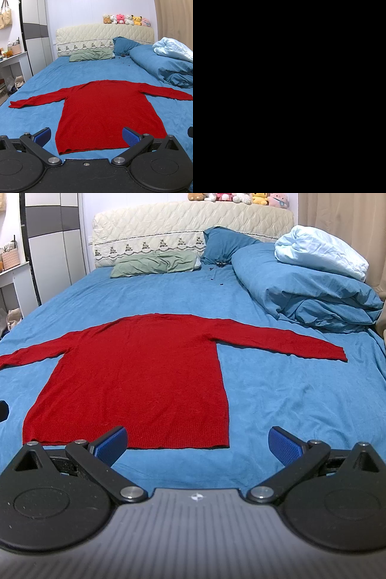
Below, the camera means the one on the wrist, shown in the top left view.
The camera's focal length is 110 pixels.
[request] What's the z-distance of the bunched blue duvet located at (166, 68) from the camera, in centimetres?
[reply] Approximately 69.1 cm.
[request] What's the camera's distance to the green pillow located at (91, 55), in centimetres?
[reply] Approximately 148.5 cm.
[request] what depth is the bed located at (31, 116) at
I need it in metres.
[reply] Approximately 0.488 m.
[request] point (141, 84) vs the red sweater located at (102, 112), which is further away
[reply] Point (141, 84).
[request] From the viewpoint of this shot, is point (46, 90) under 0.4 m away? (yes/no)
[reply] No.
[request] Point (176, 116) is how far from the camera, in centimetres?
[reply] Approximately 43.5 cm.
